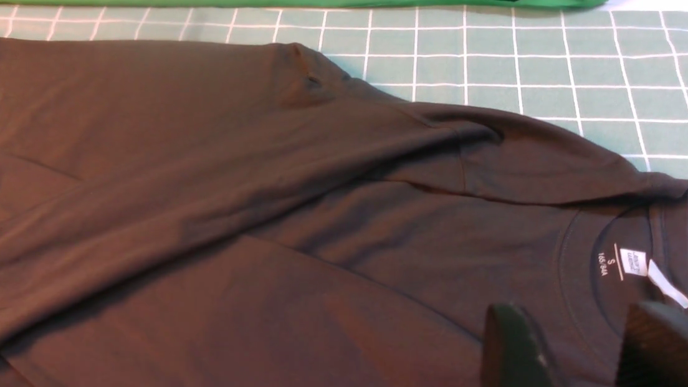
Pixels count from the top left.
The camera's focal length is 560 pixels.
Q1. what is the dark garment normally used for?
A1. it's worn on the upper body as clothing.

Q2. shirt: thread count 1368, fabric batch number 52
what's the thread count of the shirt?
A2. 1368

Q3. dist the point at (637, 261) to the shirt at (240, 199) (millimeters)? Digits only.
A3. 311

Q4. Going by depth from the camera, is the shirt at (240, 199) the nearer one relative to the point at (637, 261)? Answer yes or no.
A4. No.

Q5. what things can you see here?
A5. a dark shirt on a green and white checked surface, with a bit of something bright green at the top and dark gripper fingers at the bottom.

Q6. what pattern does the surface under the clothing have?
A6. it has a grid of white lines on a green background.

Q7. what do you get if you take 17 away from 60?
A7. 43

